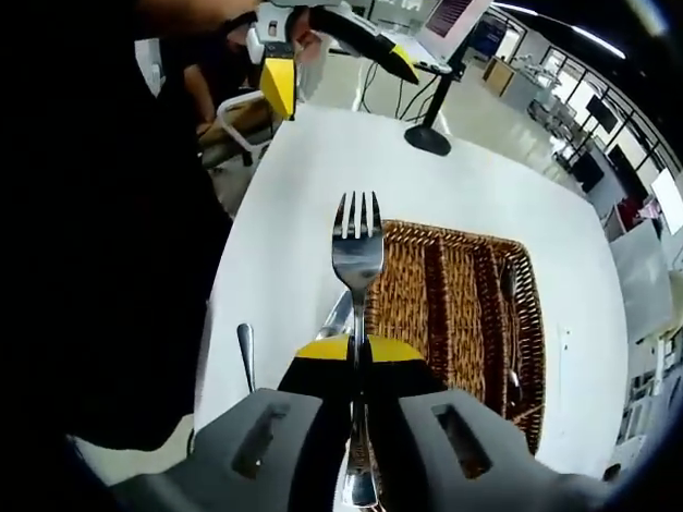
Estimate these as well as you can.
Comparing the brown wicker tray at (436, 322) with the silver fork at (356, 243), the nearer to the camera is the silver fork.
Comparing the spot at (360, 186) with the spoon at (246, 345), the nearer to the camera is the spoon at (246, 345).
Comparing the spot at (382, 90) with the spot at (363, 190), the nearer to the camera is the spot at (363, 190).
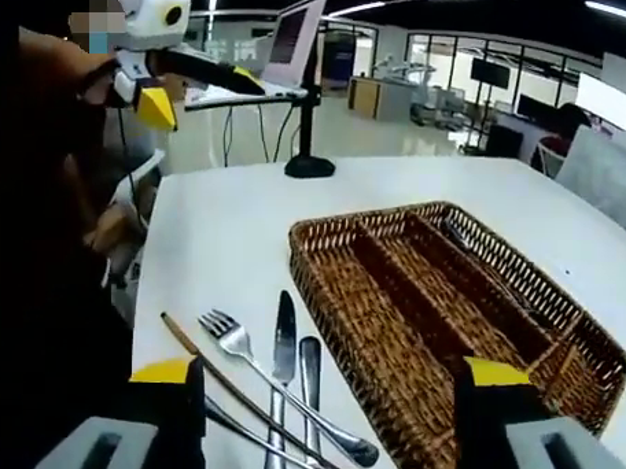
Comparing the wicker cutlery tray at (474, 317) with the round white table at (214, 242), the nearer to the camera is the wicker cutlery tray.
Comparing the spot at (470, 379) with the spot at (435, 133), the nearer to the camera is the spot at (470, 379).
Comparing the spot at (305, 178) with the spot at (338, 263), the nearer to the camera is the spot at (338, 263).
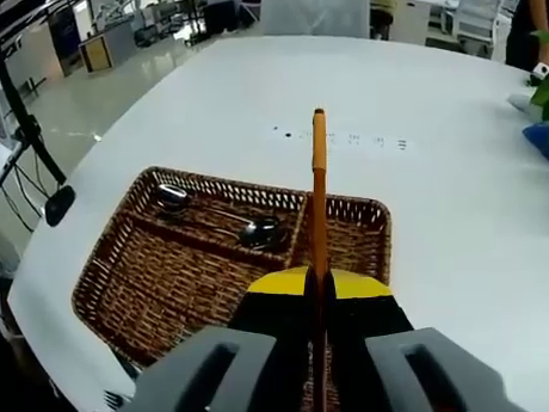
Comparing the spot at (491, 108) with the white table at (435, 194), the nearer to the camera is the white table at (435, 194).
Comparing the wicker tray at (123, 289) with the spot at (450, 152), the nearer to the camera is the wicker tray at (123, 289).
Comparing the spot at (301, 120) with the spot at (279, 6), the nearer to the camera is the spot at (301, 120).
